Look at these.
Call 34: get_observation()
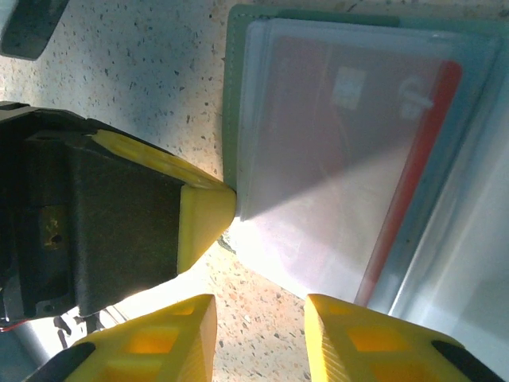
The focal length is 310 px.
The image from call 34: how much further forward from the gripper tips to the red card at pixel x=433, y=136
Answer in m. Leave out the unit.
0.011
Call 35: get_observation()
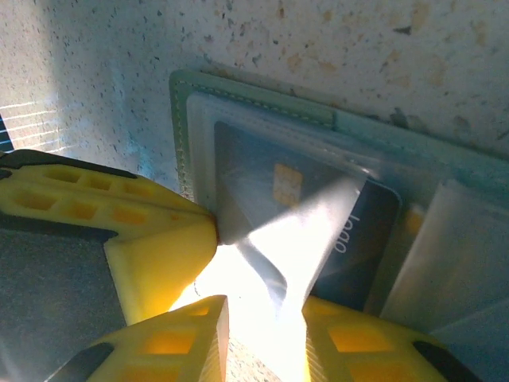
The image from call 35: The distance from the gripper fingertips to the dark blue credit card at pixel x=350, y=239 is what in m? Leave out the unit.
0.039
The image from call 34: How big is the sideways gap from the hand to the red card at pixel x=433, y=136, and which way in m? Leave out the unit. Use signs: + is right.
+0.045
